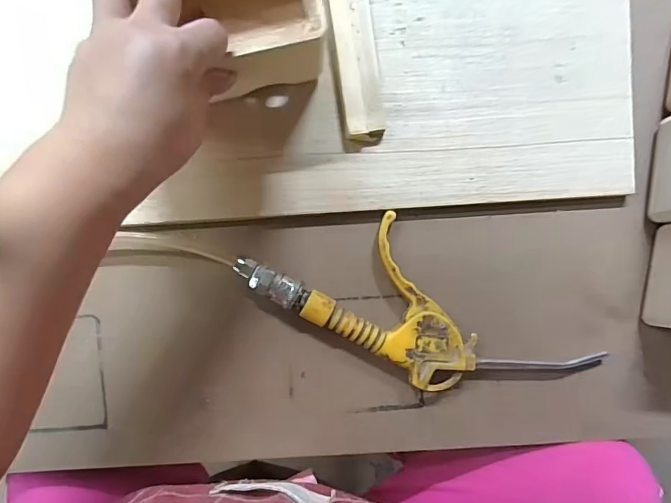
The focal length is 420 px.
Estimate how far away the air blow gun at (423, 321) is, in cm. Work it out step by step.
Edges: (233, 265), (605, 358)
Real span ≈ 27.1 cm
Span in pixels = √((605 − 233)² + (358 − 265)²) = 383 px
Depth = focal length × real span ÷ span in pixels = 420 × 27.1 ÷ 383 = 29.7 cm
